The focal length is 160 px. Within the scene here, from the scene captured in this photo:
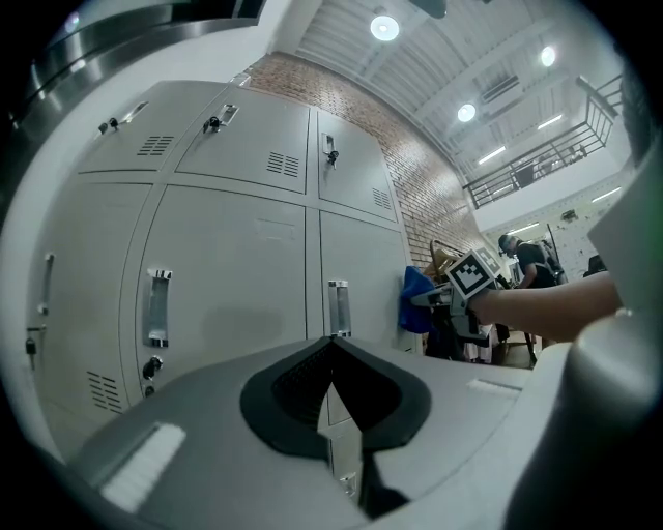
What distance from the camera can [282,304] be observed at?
9.18 inches

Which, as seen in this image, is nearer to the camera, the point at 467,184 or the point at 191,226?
the point at 191,226

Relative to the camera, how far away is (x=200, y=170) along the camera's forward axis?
0.220 m

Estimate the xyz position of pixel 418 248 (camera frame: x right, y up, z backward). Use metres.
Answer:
(1.100, 0.195, -1.863)

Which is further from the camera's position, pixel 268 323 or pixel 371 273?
pixel 371 273

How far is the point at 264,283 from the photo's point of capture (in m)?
0.230

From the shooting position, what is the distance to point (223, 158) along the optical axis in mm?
247

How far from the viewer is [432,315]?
0.329m

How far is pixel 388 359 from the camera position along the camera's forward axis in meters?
0.072

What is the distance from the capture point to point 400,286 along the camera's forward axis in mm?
375

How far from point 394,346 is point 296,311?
9.33 inches

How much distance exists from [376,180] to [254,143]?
37.3 cm

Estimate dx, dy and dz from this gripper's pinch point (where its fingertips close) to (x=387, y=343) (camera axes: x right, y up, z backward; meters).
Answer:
(0.113, -0.120, -0.199)

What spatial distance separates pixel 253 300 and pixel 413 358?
216 mm

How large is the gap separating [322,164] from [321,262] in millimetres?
275

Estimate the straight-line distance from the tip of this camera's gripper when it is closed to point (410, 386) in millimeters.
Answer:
65

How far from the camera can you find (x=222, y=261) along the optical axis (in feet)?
0.680

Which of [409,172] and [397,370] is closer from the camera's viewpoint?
[397,370]

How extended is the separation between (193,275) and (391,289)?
38.4cm

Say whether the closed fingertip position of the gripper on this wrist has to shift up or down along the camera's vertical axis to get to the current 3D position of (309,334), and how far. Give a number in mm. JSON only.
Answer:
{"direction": "down", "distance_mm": 61}

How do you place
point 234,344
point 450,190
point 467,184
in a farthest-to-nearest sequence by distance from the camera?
point 467,184 → point 450,190 → point 234,344

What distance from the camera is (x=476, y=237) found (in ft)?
11.410

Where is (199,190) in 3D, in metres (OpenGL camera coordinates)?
(-0.235, 0.130, -0.212)

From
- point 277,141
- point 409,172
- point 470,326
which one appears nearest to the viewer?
point 470,326

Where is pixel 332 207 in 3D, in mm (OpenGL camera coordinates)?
(-1, 128, -340)

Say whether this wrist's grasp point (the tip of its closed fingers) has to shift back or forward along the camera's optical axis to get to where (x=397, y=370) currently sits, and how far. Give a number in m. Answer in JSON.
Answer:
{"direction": "back", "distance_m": 0.048}

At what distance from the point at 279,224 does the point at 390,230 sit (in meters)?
0.299
